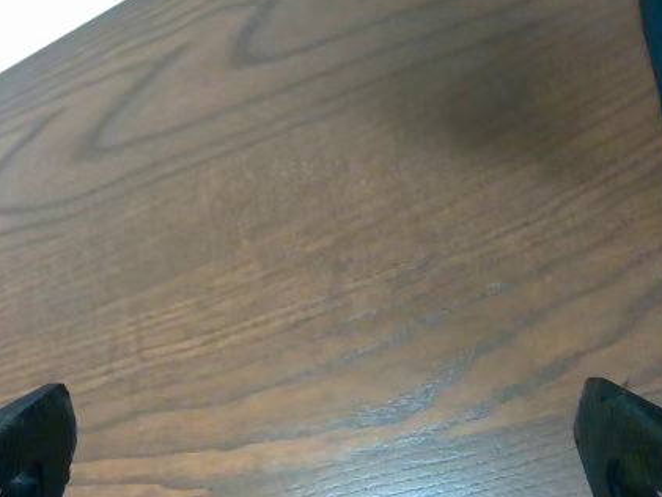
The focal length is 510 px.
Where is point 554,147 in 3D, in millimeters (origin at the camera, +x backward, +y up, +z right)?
(-258, 51, 113)

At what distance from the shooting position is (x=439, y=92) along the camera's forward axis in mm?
282

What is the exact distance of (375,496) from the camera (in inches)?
10.27

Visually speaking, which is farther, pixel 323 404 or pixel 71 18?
pixel 71 18

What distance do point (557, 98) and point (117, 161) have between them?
0.927 ft

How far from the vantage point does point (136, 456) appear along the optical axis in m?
0.312

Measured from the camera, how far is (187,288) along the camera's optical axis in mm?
318

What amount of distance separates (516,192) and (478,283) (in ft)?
0.165

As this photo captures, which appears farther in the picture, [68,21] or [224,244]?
[68,21]

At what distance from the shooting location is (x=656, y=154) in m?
0.241

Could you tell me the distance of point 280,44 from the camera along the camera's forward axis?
0.323 meters

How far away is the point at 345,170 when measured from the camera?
294mm

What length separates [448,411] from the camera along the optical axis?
25.5 cm

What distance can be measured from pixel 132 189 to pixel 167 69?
0.287 feet

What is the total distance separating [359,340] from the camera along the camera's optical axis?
27.6cm

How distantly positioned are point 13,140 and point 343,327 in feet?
1.016

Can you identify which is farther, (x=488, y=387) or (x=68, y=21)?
(x=68, y=21)

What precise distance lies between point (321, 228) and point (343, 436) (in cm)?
11.3

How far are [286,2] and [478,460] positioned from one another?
0.290 metres

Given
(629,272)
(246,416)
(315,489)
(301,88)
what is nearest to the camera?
(629,272)

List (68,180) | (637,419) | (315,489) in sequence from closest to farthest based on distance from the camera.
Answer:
1. (637,419)
2. (315,489)
3. (68,180)

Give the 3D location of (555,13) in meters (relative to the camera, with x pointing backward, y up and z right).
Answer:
(-0.267, 0.124, 0.119)

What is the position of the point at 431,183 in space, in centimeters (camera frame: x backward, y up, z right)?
(-27.6, 3.5, 5.4)
